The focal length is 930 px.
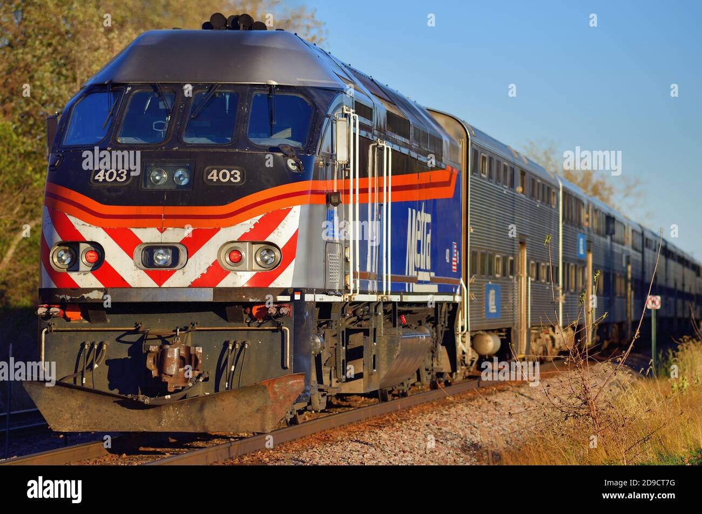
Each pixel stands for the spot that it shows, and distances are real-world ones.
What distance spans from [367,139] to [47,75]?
17.1 meters

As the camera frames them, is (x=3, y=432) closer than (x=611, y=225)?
Yes

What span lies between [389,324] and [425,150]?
288 centimetres

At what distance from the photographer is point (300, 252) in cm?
904

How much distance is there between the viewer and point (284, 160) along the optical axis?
916 centimetres

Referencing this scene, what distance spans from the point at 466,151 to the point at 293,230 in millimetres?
8241

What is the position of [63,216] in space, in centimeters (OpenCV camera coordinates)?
(-277, -39, 903)

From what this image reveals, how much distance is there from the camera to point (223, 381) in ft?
29.4

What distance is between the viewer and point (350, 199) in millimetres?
10500

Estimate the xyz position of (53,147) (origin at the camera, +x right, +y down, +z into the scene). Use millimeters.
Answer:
(-3065, -1128, 9617)

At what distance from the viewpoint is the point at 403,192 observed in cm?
1248

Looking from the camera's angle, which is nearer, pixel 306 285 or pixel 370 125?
pixel 306 285

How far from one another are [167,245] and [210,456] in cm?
210

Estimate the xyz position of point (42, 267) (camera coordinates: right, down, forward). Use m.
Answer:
(-3.00, 0.11, 9.10)

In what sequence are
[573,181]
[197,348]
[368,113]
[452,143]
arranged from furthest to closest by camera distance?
[573,181]
[452,143]
[368,113]
[197,348]

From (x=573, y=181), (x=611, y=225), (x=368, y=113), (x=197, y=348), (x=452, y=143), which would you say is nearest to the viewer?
(x=197, y=348)

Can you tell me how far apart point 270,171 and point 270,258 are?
854mm

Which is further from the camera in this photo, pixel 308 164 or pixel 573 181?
pixel 573 181

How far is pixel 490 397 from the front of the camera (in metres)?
16.1

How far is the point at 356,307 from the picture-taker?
37.2ft

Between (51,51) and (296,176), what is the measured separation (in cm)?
1966

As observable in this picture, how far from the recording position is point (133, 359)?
8.95 meters

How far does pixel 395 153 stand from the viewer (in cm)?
1203
